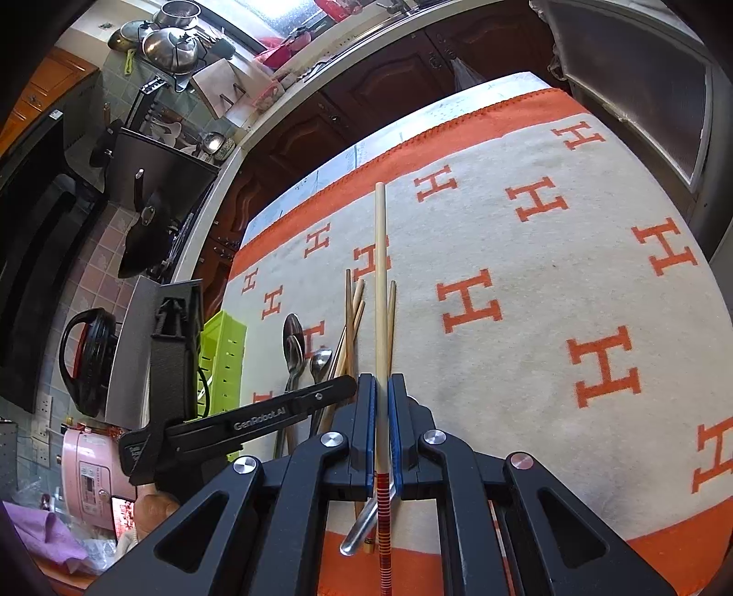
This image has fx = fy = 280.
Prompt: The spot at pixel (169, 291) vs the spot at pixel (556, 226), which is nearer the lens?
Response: the spot at pixel (169, 291)

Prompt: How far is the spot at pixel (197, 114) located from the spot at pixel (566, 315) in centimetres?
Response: 132.2 centimeters

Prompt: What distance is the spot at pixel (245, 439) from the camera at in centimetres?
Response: 12.6 centimeters

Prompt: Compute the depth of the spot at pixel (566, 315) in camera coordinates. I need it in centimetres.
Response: 16.0 centimeters

